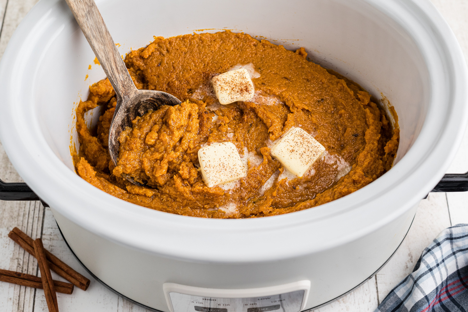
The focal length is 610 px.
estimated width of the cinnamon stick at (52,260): 9 mm
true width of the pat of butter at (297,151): 35 mm
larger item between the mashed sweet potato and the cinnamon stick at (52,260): The mashed sweet potato
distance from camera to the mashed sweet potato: 484 mm
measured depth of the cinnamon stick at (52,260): 504 mm
